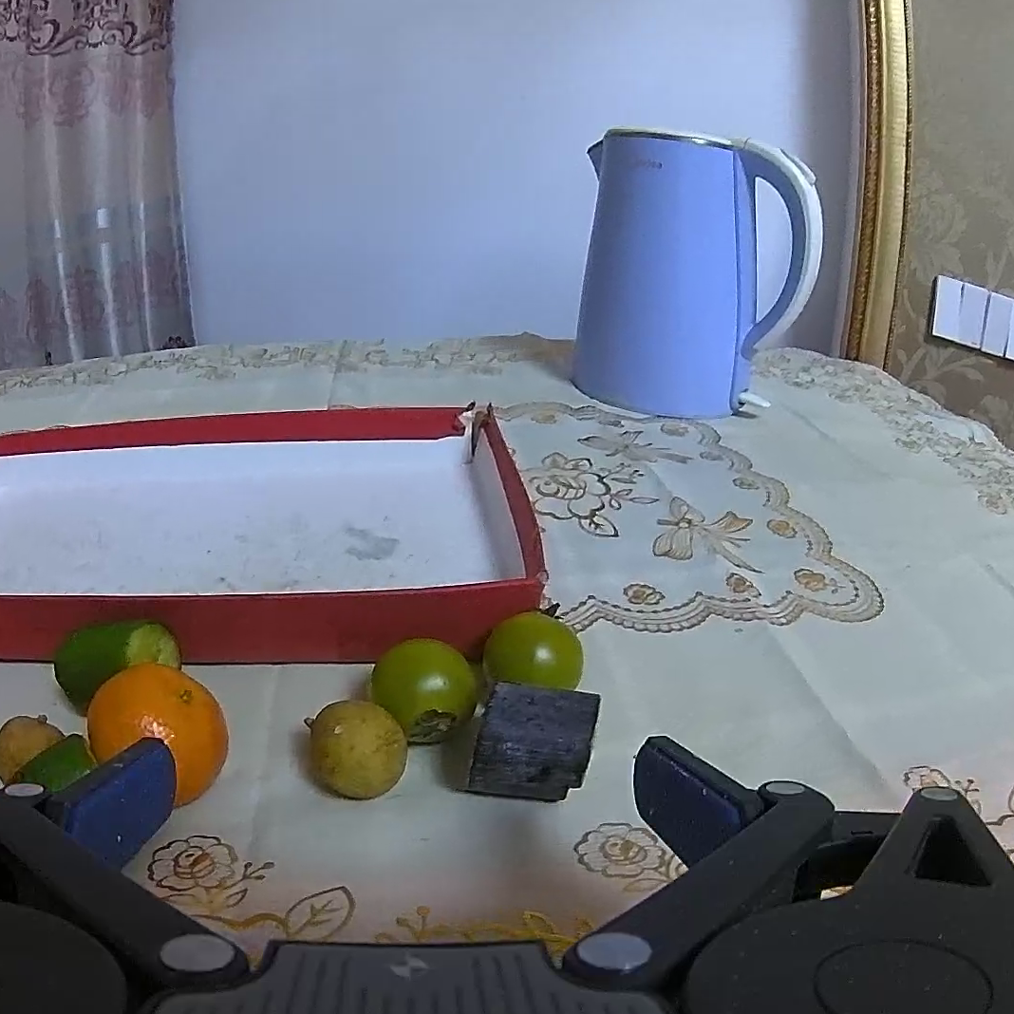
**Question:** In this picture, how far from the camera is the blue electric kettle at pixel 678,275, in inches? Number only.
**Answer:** 18.6

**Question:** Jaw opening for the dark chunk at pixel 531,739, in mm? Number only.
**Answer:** 32

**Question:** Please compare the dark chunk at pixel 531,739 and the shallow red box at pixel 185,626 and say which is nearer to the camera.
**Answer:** dark chunk

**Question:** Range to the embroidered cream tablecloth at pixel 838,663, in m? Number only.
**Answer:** 0.255

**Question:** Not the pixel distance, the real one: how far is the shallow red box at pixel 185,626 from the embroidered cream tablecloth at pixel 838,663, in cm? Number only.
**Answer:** 25.9

